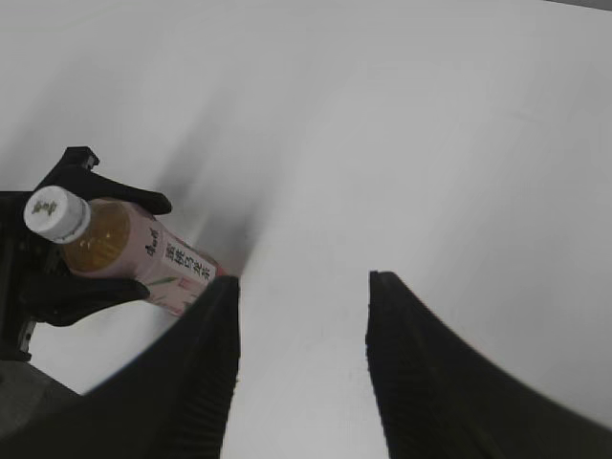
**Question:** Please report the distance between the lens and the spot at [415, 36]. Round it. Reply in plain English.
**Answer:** It's about 50 centimetres away.

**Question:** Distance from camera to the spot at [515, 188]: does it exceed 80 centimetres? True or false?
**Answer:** False

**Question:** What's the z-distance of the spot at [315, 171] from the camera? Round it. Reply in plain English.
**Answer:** I'd say 48 centimetres.

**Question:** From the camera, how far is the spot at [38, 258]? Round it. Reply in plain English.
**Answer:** That's 31 centimetres.

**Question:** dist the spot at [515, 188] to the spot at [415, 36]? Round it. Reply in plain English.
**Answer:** Somewhere around 20 centimetres.

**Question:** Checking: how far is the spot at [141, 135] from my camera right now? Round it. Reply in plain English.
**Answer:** The camera is 55 centimetres from the spot at [141, 135].

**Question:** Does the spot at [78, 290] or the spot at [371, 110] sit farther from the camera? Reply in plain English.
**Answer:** The spot at [371, 110].

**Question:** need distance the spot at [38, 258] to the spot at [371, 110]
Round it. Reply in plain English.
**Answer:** Looks like 33 centimetres.

